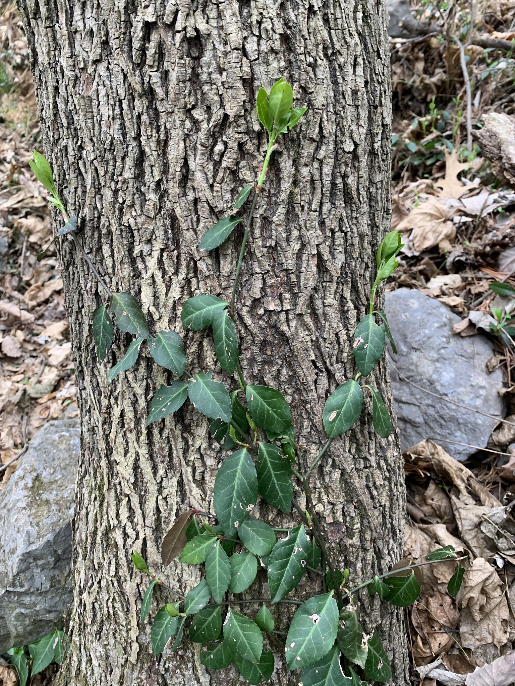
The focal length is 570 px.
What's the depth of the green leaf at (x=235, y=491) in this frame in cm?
28.6
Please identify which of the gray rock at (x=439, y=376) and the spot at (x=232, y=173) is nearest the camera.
spot at (x=232, y=173)
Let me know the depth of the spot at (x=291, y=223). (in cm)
28.8
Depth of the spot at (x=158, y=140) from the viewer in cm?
28.0
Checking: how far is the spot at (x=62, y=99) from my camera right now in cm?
29.3
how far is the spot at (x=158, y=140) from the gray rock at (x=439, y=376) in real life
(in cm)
31.3
